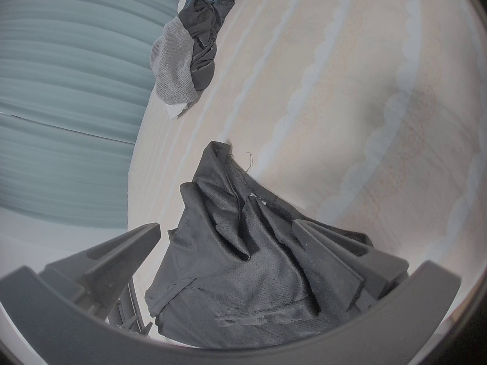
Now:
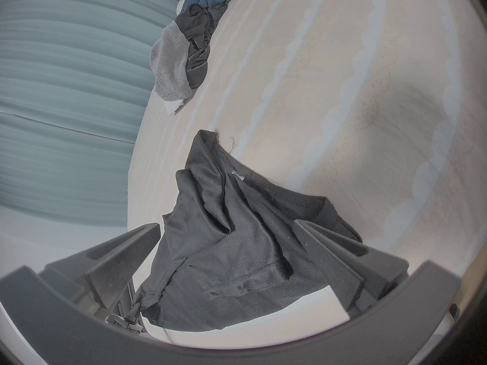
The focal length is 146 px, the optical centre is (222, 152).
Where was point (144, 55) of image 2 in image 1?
[144, 54]
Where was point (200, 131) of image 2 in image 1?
[212, 143]
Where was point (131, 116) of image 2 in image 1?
[131, 115]
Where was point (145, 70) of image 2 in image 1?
[145, 70]
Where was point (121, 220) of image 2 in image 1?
[121, 222]
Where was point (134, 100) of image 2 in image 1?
[134, 100]
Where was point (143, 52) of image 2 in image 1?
[143, 52]
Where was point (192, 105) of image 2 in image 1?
[197, 110]
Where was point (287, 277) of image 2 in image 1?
[316, 315]
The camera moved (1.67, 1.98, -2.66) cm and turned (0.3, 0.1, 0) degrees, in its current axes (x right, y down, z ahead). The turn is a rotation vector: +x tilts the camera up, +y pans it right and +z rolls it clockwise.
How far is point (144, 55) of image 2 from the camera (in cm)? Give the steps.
Same point in image 1: (144, 54)
Lens distortion: too large to triangulate
Estimated depth ≈ 107.7 cm
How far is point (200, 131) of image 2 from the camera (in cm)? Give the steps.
Same point in image 1: (212, 143)
Lens distortion: small
With the camera's turn undone = (212, 143) rotated by (-0.3, -0.1, 0) degrees = (212, 144)
Shift in y = 144 - 131 = 13 px
Pixels from centre = 144 - 152 = -8 px
Depth = (focal length · move down - pixels from centre · move ahead) / shift = (146 · 1.98 - (-8) · (-2.66)) / 13 = (289.08 - 21.28) / 13 = 267.8 / 13 = 20.6 cm
